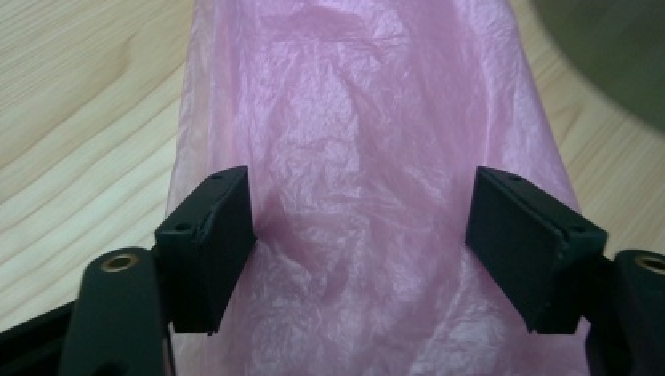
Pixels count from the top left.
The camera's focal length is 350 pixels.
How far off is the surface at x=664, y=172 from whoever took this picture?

The camera is 111 mm from the surface at x=664, y=172.

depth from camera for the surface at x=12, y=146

Its depth is about 117 mm.

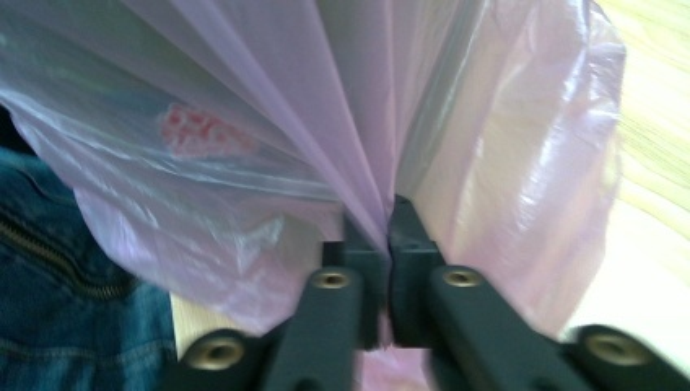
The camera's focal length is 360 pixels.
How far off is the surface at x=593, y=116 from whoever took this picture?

The camera is 197 mm from the surface at x=593, y=116.

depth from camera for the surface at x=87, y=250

Its depth is about 217 mm.

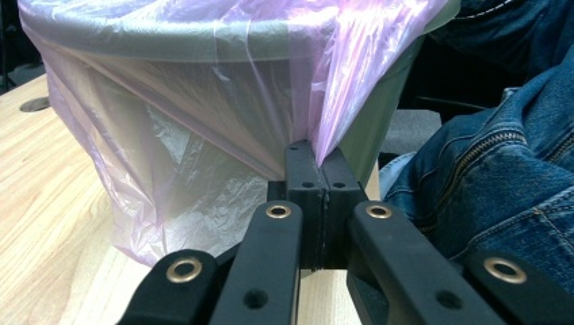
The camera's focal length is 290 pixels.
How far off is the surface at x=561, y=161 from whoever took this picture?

The camera is 194 mm from the surface at x=561, y=161.

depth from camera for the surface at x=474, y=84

Its depth is about 476 mm.

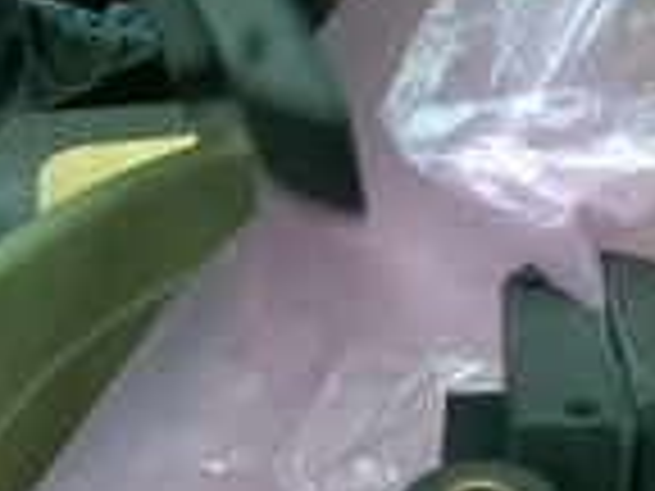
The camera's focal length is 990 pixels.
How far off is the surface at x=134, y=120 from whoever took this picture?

The camera is 1567 mm from the surface at x=134, y=120.

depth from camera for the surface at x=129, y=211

Its depth is about 236 mm.

